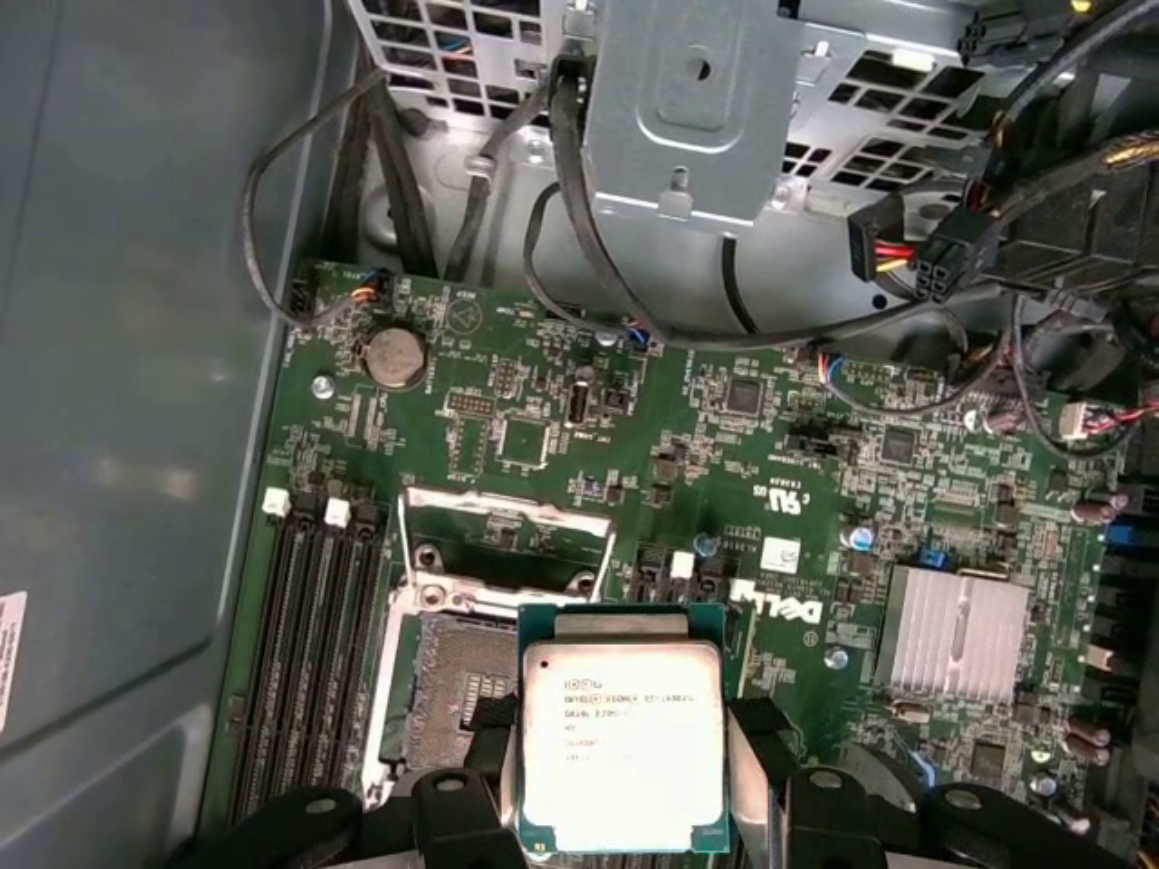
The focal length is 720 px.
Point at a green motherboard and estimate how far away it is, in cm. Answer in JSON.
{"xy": [718, 462], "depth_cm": 25.4}
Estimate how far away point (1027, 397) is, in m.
0.249
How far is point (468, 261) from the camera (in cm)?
26.7
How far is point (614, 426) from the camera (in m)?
0.253
